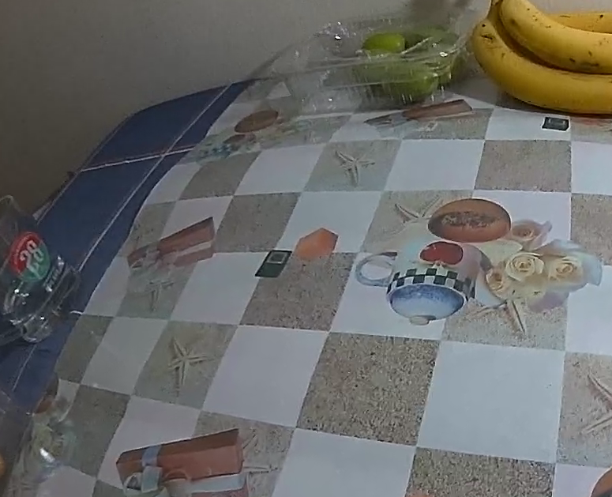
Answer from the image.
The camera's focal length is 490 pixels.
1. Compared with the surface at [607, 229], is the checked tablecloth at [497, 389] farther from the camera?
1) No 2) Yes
1) No
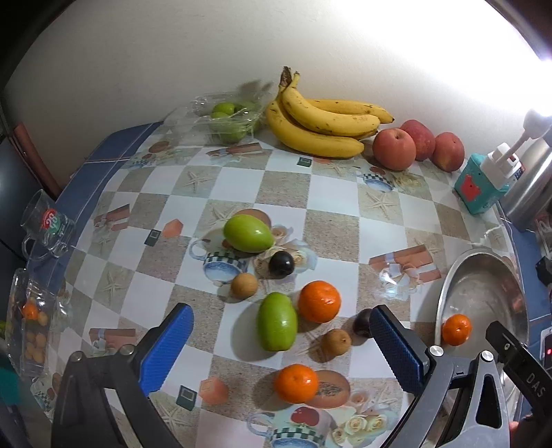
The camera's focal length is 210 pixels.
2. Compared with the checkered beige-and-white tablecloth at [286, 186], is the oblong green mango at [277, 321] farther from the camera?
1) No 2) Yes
1) No
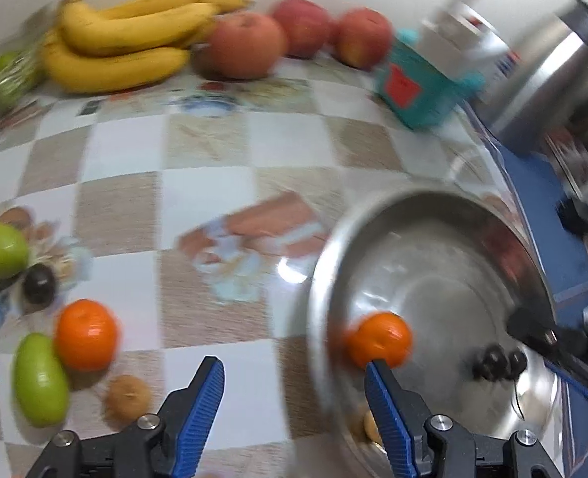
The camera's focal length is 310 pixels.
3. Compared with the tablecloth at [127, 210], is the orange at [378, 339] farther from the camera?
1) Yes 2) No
2) No
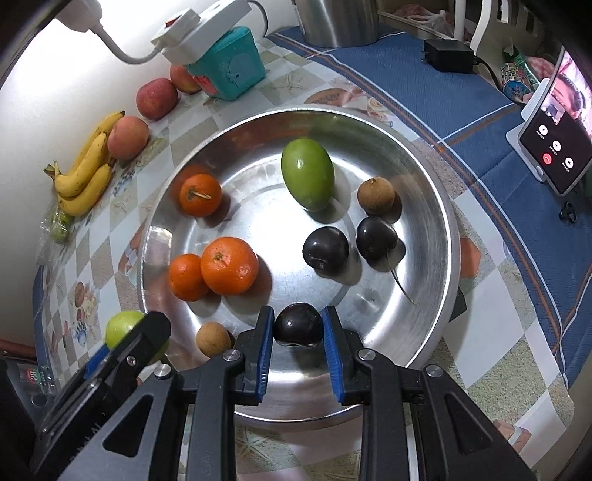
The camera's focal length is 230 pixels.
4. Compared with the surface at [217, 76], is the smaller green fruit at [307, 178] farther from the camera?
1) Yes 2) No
2) No
